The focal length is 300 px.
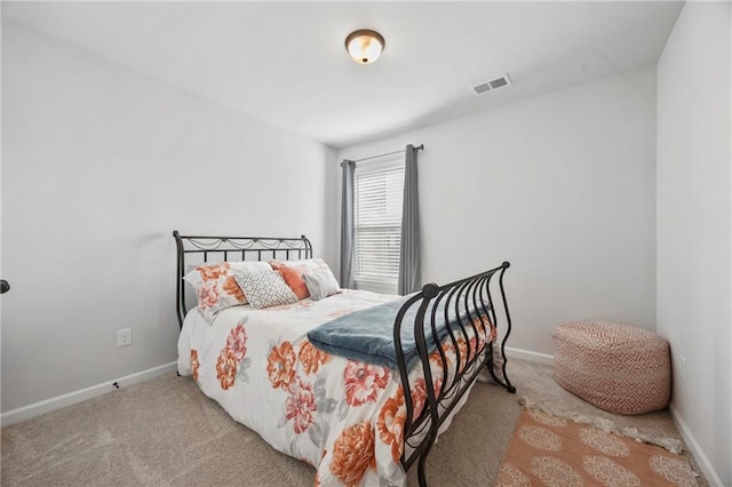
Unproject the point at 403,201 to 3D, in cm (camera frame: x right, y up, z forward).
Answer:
(43, 49, 348)

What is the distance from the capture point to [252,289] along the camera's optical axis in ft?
7.18

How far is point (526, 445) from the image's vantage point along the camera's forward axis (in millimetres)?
1602

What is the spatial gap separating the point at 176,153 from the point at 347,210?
1.96 meters

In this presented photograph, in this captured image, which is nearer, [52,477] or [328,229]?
[52,477]

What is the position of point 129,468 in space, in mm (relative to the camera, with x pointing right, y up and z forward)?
(-1126, -1072, 1430)

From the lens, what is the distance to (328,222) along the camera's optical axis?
4.05 m

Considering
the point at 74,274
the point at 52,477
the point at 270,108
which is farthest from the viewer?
the point at 270,108

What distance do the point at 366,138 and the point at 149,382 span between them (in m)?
3.27

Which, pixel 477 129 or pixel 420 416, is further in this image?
pixel 477 129

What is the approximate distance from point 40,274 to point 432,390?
8.08ft

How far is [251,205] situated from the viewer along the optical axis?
310cm

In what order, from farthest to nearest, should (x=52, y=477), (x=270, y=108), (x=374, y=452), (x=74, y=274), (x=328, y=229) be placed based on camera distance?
1. (x=328, y=229)
2. (x=270, y=108)
3. (x=74, y=274)
4. (x=52, y=477)
5. (x=374, y=452)

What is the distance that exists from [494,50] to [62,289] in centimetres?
334

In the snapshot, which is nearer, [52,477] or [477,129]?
[52,477]

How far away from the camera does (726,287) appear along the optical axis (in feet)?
4.12

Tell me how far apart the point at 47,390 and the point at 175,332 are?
779 millimetres

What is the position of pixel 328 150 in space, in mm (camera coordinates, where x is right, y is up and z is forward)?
(-502, 1258, 4047)

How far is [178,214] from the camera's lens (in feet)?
8.36

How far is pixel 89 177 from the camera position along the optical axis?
2086mm

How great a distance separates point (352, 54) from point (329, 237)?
7.90ft

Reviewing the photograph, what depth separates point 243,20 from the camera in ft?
5.94

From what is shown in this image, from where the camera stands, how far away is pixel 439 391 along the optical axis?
126 cm
